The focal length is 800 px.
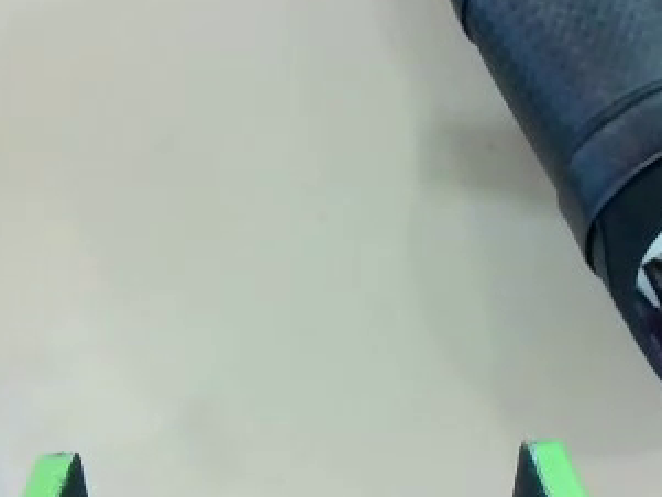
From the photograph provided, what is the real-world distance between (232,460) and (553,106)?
0.26 m

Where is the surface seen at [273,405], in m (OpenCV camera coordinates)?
(-0.028, 0.078, 0.390)

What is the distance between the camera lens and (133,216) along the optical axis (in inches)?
15.35

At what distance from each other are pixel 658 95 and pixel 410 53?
4.87 inches

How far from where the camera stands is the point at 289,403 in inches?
15.24

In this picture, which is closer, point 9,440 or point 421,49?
point 421,49

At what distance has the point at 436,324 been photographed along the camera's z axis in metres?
0.35

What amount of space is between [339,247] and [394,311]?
0.04 m

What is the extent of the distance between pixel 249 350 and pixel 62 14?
19.3cm

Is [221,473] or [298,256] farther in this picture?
[221,473]

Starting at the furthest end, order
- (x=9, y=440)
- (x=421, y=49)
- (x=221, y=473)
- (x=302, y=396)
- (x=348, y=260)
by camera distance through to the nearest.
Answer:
(x=9, y=440)
(x=221, y=473)
(x=302, y=396)
(x=348, y=260)
(x=421, y=49)

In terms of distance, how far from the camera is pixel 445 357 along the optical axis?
35.3 centimetres

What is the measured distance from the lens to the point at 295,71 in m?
0.34

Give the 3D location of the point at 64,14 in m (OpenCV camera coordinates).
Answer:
(-0.133, -0.118, 0.374)

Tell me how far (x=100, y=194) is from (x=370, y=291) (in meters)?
0.15

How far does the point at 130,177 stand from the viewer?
385 millimetres

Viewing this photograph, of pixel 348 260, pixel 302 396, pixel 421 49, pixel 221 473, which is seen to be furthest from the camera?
pixel 221 473

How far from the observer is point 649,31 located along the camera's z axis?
0.23 metres

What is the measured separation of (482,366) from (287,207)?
0.11 m

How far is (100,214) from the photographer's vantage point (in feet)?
1.30

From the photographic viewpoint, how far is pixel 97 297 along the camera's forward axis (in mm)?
411

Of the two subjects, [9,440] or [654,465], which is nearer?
[654,465]

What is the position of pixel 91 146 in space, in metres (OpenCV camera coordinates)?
(-0.120, -0.052, 0.388)
